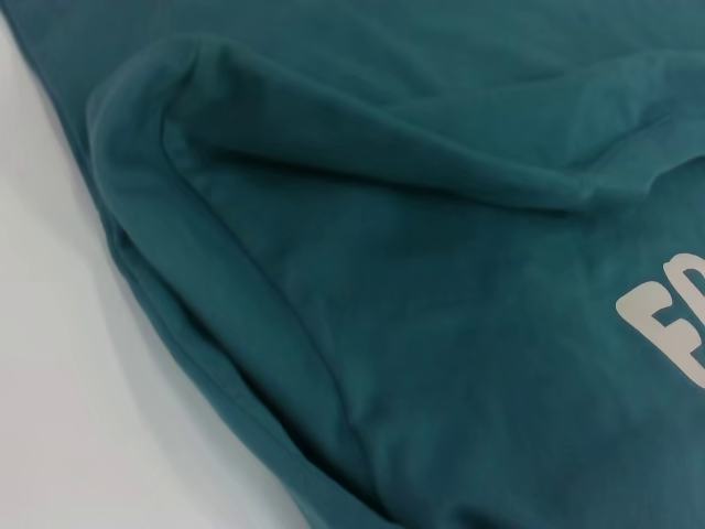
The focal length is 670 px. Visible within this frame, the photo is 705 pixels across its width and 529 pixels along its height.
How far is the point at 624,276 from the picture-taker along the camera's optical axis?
283mm

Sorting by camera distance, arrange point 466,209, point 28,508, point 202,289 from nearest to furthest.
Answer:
point 28,508 < point 202,289 < point 466,209

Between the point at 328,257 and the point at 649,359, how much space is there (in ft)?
0.43

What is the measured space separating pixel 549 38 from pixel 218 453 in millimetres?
286

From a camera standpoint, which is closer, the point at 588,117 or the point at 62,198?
the point at 62,198

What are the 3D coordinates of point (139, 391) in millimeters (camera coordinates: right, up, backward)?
(-61, -36, -199)

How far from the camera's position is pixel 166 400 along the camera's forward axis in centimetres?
20.0

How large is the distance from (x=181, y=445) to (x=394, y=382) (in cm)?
7.1

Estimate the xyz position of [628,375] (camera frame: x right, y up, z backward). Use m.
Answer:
(0.106, -0.040, -0.254)

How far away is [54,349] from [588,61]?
30.2 cm

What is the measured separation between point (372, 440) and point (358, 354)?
0.095ft

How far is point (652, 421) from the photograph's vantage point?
24.6 cm

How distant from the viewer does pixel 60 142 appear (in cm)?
23.7

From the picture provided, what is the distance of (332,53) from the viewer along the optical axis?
0.996ft

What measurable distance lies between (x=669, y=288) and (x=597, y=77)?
0.403 feet

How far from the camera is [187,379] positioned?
0.674 feet

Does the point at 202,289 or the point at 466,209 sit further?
the point at 466,209

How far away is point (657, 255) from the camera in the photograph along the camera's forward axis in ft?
0.97

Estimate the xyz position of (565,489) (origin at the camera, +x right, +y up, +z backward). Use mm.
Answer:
(72, -72, -221)

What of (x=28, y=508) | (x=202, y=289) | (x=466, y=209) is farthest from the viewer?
(x=466, y=209)

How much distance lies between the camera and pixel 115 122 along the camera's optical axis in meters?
0.23

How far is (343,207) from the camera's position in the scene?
25.6 cm

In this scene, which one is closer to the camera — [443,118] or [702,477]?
[702,477]
